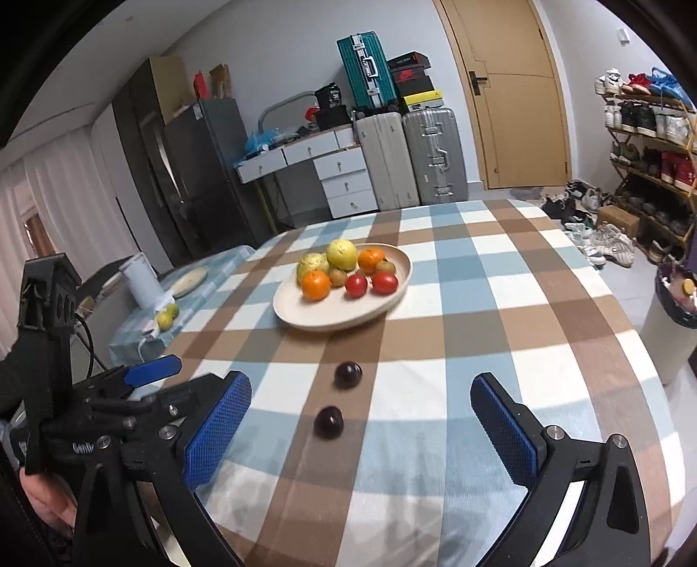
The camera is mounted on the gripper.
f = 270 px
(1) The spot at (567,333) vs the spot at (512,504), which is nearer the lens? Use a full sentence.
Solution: Of the spot at (567,333) and the spot at (512,504), the one in front from the camera's view is the spot at (512,504).
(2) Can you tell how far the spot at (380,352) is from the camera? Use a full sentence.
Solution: Seen from the camera, the spot at (380,352) lies at a depth of 28.5 centimetres.
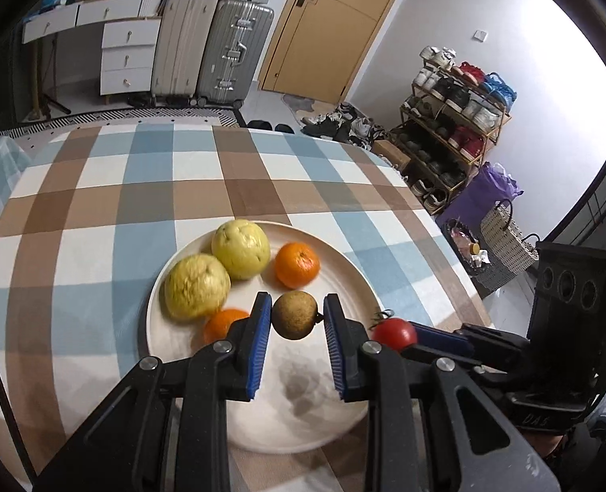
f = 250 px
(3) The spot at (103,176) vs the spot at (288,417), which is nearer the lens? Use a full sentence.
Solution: Of the spot at (103,176) and the spot at (288,417), the one in front from the camera's view is the spot at (288,417).
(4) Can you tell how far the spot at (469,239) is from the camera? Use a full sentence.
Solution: Seen from the camera, the spot at (469,239) lies at a depth of 83.3 centimetres.
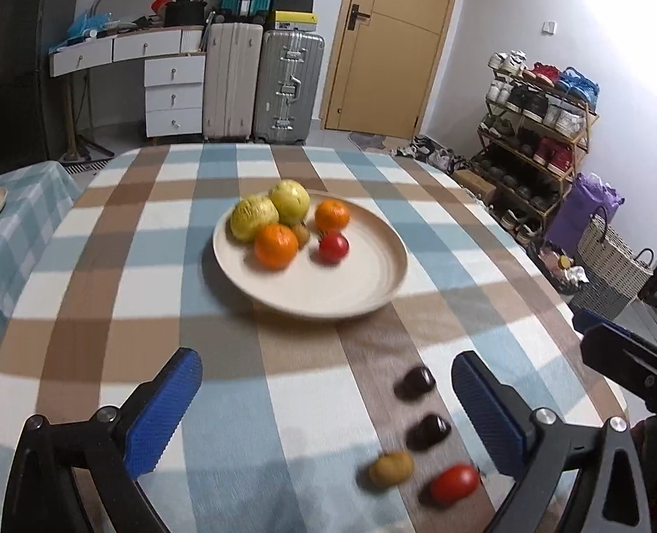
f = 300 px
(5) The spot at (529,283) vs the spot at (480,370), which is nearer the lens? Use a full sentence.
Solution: Of the spot at (529,283) and the spot at (480,370), the one in front from the camera's view is the spot at (480,370).
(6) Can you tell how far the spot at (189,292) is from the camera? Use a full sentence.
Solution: Seen from the camera, the spot at (189,292) lies at a depth of 27.7 centimetres.
